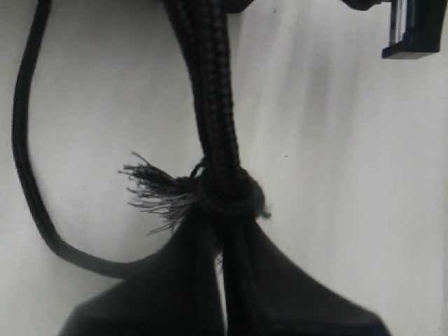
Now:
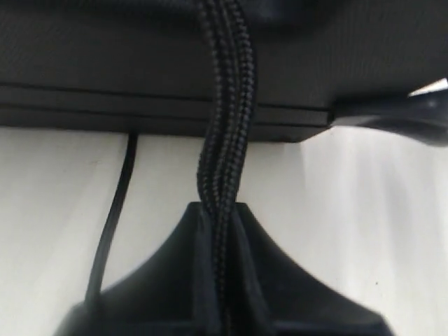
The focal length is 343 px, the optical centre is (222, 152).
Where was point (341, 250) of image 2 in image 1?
[259, 123]
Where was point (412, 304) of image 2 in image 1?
[314, 174]
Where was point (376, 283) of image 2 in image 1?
[286, 156]
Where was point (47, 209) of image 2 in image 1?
out of view
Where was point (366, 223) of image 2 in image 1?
[288, 101]
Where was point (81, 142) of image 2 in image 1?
out of view
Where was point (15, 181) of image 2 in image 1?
out of view
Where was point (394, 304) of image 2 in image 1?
[297, 172]
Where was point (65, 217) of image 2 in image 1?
out of view
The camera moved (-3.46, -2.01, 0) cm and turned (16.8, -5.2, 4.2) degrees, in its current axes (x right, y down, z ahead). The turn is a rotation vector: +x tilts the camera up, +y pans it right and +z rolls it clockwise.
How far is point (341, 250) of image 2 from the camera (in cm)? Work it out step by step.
Match in image 1: (259, 123)
Lens distortion: small
Without the rotation = (259, 123) rotated by (-16.8, 5.2, -4.2) degrees = (293, 221)
Disparity in x = 293 - 341 = -48 px
Pixels from centre = 293 - 222 = 71 px
Depth = (focal length · move right - pixels from centre · move ahead) / disparity = (343 · (-3.46) - 71 · 0) / (-48) = (-1186.78 - 0) / (-48) = -1186.78 / (-48) = 24.7 cm
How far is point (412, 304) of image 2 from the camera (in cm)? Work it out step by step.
Match in image 1: (314, 174)
Lens distortion: small
Without the rotation = (314, 174) rotated by (-16.8, 5.2, -4.2) degrees = (361, 273)
Disparity in x = 361 - 412 = -51 px
Pixels from centre = 361 - 222 = 139 px
Depth = (focal length · move right - pixels from centre · move ahead) / disparity = (343 · (-3.46) - 139 · 0) / (-51) = (-1186.78 - 0) / (-51) = -1186.78 / (-51) = 23.3 cm
